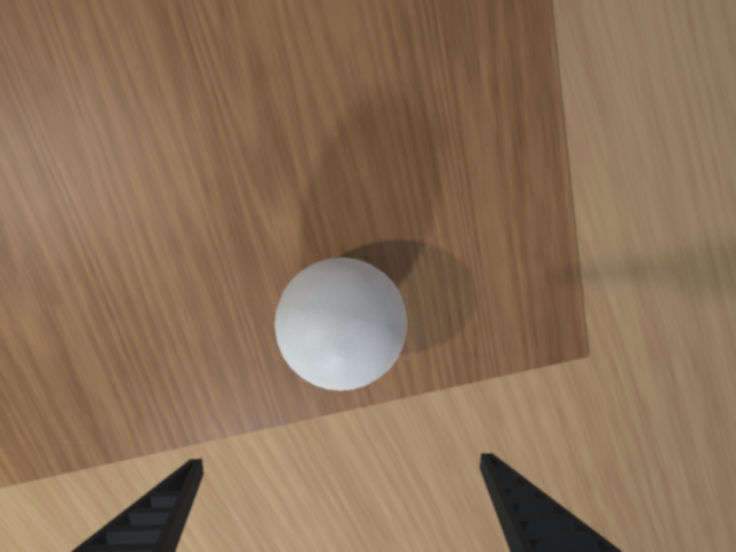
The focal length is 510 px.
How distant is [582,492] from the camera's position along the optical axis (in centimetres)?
29.3

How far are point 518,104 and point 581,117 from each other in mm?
30

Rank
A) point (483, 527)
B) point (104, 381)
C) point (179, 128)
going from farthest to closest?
point (483, 527) > point (104, 381) > point (179, 128)

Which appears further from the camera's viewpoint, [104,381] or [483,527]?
[483,527]

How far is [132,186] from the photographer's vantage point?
0.751 feet

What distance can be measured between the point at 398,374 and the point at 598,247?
11.6 cm

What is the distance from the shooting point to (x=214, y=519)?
0.951ft

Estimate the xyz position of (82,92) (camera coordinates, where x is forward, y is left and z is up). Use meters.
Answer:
(0.216, 0.120, 0.077)

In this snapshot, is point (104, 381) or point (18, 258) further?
point (104, 381)

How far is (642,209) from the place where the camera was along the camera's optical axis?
242mm

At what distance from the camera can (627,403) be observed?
0.275 metres

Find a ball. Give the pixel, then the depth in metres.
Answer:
(340, 323), 0.194 metres

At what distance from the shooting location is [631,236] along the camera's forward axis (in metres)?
0.246

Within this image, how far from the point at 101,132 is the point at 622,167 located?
0.762ft

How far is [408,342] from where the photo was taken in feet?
0.846

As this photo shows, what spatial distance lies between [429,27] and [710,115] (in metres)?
0.132

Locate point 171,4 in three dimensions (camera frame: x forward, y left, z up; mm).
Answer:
(207, 79, 110)

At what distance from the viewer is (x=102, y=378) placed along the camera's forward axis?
258 millimetres
